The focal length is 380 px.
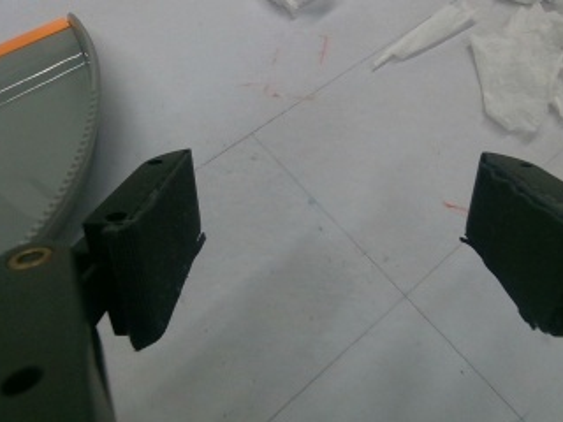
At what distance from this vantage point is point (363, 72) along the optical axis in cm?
17.8

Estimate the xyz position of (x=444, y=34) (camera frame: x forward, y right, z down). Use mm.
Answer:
(184, 81, -88)

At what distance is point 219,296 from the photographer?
0.138 metres

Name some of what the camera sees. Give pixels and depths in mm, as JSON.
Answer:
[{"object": "dustpan", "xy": [9, 132], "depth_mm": 178}]

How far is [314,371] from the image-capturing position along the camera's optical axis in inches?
4.89

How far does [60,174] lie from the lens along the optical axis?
0.545 ft

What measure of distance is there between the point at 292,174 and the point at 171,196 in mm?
73

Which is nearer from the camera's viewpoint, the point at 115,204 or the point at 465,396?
the point at 115,204

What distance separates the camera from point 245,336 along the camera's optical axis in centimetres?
13.1

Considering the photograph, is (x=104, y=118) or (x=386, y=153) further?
(x=104, y=118)

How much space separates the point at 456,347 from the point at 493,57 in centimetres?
13.6

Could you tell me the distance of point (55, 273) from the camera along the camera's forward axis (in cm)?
7.0

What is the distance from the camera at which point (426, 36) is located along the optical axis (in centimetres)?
18.4

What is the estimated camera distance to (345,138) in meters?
0.163

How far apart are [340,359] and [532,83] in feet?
0.489

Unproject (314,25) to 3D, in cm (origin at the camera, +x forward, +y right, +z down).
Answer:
(19.5, 1.7, -9.5)

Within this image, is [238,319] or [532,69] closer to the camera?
[238,319]

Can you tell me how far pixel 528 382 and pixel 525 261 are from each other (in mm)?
60
